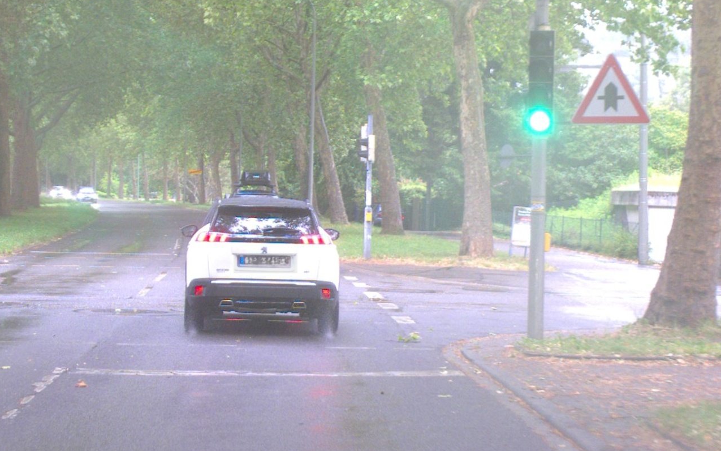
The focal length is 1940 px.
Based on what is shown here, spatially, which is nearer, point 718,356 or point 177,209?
point 718,356

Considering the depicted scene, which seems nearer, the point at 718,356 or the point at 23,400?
the point at 23,400

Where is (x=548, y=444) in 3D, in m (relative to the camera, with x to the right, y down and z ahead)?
(1.18, 1.36, 12.17)

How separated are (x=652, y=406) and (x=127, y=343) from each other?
7297mm

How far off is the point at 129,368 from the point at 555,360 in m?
4.01

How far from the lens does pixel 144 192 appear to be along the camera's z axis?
69.3 ft

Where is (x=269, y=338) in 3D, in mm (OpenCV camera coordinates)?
(-1001, 1235, 21260)

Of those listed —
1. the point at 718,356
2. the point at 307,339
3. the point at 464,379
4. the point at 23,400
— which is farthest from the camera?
the point at 307,339

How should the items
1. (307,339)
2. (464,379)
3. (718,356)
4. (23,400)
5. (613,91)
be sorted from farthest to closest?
(307,339), (613,91), (718,356), (464,379), (23,400)

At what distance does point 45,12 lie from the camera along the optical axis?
49.5 metres

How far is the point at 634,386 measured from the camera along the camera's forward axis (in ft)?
52.3

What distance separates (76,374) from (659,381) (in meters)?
4.98

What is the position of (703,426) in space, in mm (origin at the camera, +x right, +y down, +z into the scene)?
(2120, 1230, 11988)

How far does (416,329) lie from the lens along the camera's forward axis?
2319 cm

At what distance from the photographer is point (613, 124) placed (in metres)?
20.0

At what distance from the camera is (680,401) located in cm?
1488

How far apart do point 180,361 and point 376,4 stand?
43802mm

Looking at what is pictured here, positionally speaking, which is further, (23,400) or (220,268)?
(220,268)

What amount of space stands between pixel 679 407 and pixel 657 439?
6.79ft

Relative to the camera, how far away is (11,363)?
17.5 metres

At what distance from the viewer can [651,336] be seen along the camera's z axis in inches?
835

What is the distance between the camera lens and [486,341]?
22269 millimetres

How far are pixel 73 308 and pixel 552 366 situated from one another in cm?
980
